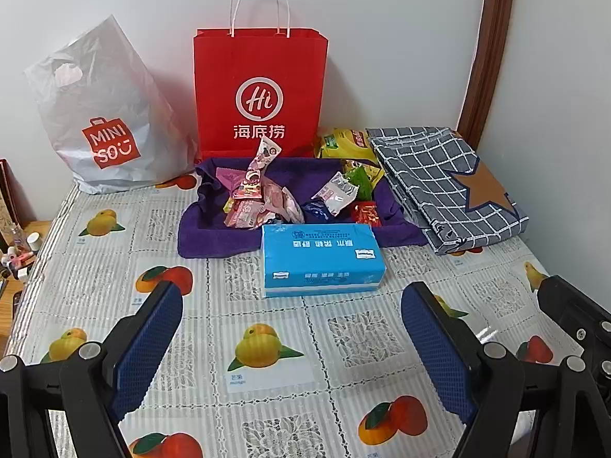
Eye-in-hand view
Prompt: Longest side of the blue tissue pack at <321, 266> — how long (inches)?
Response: 6.0 in

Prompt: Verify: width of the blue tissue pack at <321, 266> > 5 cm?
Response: yes

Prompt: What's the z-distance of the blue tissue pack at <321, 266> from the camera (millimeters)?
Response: 381 mm

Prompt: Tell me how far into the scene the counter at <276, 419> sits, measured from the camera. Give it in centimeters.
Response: 27.4 cm

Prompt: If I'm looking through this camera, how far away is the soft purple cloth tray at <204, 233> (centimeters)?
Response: 43.9 cm

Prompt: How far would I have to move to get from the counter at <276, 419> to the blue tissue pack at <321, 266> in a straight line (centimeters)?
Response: 18.9 cm

